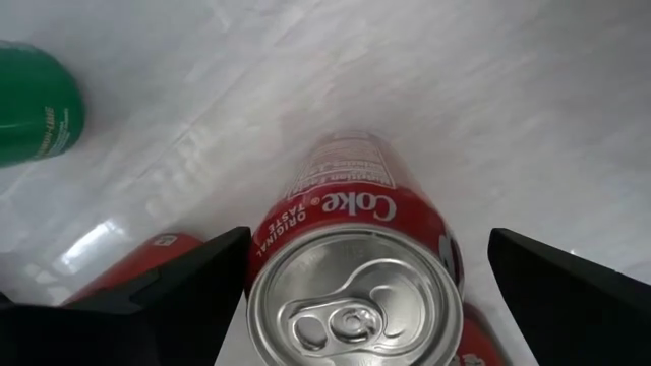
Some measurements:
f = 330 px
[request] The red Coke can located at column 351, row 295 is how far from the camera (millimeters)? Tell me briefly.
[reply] That's 83 mm.
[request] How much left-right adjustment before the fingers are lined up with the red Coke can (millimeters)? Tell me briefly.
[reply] That's 4 mm to the left.
